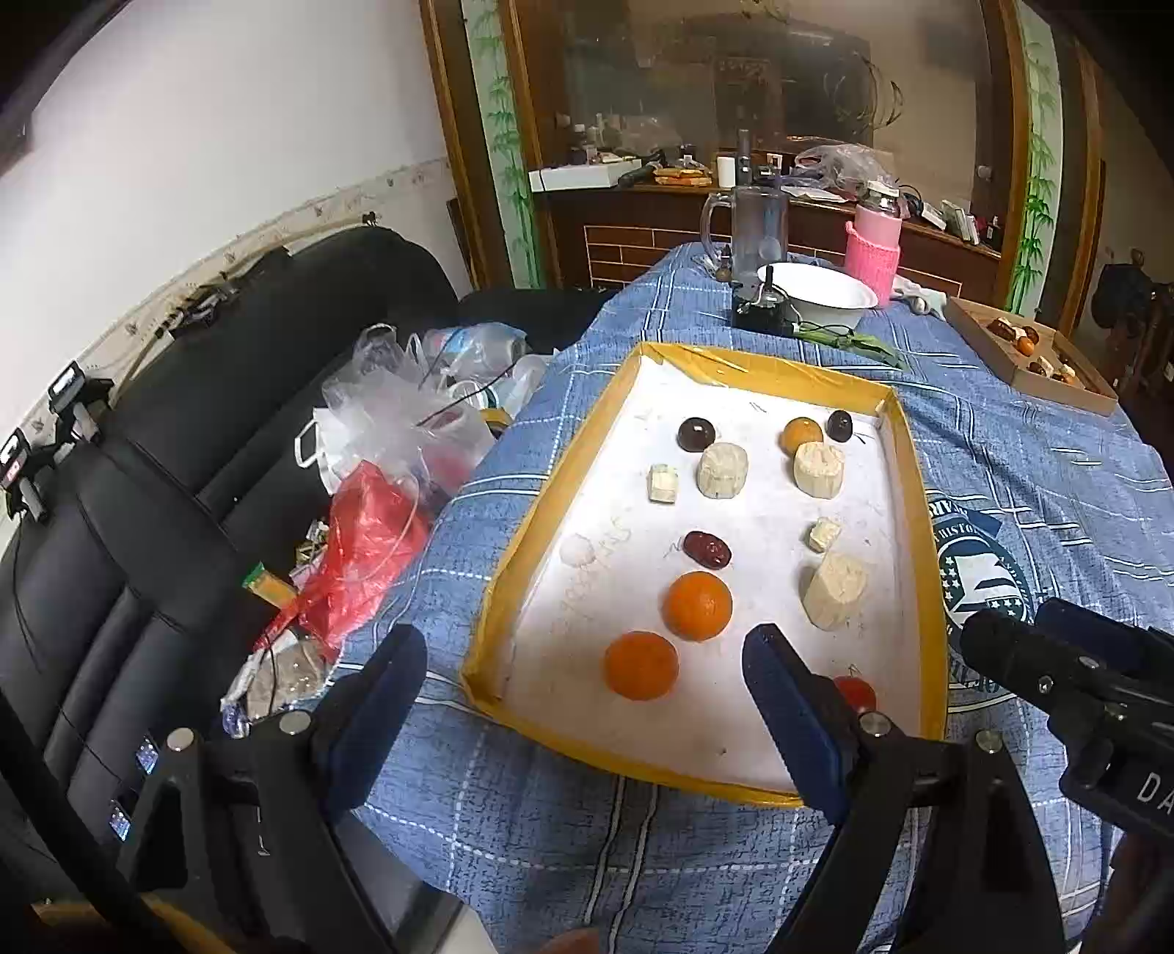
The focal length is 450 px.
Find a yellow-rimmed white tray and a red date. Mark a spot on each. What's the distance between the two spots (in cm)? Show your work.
Yellow-rimmed white tray: pixel (927, 558), depth ~ 20.6 cm
Red date: pixel (709, 549), depth ~ 25.2 cm
Difference in the image plane ~ 12.8 cm
Depth difference = 25.2 - 20.6 = 4.6 cm
Distance = sqrt(difference in the image plane**2 + depth difference**2) = sqrt(12.8**2 + 4.6**2) = 13.6 cm
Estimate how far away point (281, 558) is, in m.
0.685
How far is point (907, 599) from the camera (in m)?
0.217
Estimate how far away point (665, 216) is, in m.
0.890
